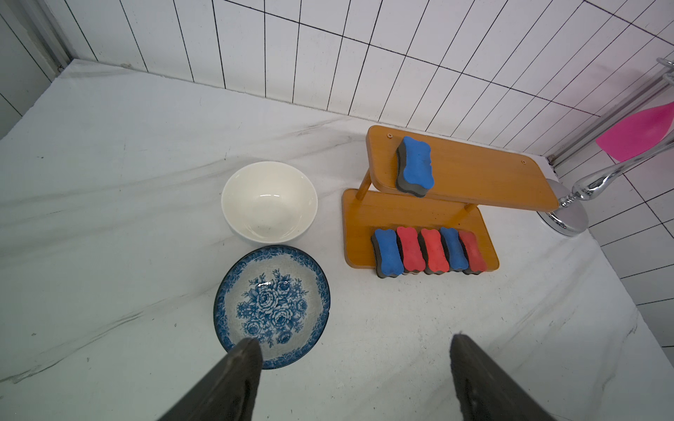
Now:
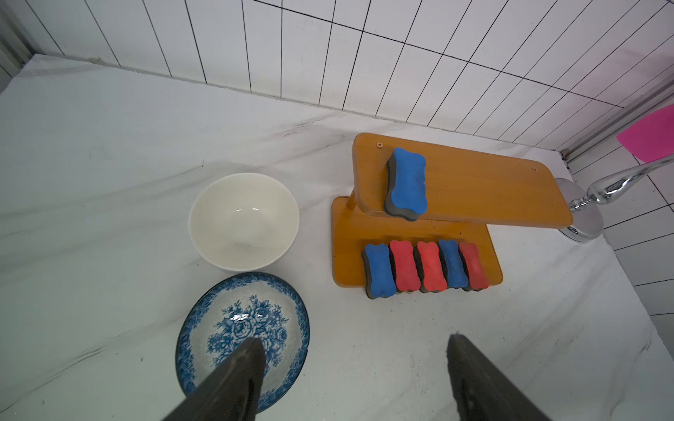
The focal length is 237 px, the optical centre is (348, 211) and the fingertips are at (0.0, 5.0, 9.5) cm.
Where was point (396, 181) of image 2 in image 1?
[406, 162]
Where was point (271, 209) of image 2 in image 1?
[290, 196]
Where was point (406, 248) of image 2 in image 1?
[411, 233]
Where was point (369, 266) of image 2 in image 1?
[379, 248]
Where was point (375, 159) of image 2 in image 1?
[386, 147]
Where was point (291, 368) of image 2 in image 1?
[313, 330]
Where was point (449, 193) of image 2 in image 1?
[451, 176]
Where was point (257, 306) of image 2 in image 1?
[279, 280]
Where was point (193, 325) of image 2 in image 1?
[227, 289]
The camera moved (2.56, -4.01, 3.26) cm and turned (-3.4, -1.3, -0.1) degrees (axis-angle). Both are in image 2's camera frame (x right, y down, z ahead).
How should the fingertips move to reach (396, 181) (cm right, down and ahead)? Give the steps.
Match in image 1: (406, 162)
Lens distortion: small
With the camera's turn undone = (406, 162) rotated by (3.4, 1.3, 0.1) degrees = (413, 147)
Disparity in y = 147 - 181 = -34 px
Pixels from centre = 147 - 211 = -64 px
Depth = (focal length * move down - pixels from centre * move ahead) / disparity = (237 * (-4.01) - (-64) * 3.26) / (-34) = (-950.37 - (-208.64)) / (-34) = -741.73 / (-34) = 21.8 cm
Right of the camera ≈ 4.4 cm
Down from the camera ≈ -2.6 cm
Offset = (right, down, depth) - fingertips = (4.4, -2.6, 21.8) - (0.0, 5.0, 9.5) = (4.4, -7.6, 12.3) cm
Between the fingers? no
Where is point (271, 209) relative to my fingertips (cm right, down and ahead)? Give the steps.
Match in image 1: (290, 196)
Lens distortion: small
With the camera's turn undone = (290, 196) rotated by (3.4, 1.3, 0.1) degrees = (295, 182)
Disparity in y = 182 - 209 = -27 px
Pixels from centre = 182 - 211 = -29 px
Depth = (focal length * move down - pixels from centre * move ahead) / disparity = (237 * (-4.01) - (-29) * 3.26) / (-27) = (-950.37 - (-94.54)) / (-27) = -855.83 / (-27) = 31.7 cm
Right of the camera = (x - centre x) * depth / focal length = (271 - 348) * 31.7 / 237 = -10.3 cm
Down from the camera = (y - centre y) * depth / focal length = (209 - 211) * 31.7 / 237 = -0.3 cm
Offset = (right, down, depth) - fingertips = (-10.3, -0.3, 31.7) - (0.0, 5.0, 9.5) = (-10.3, -5.3, 22.2) cm
Between the fingers? no
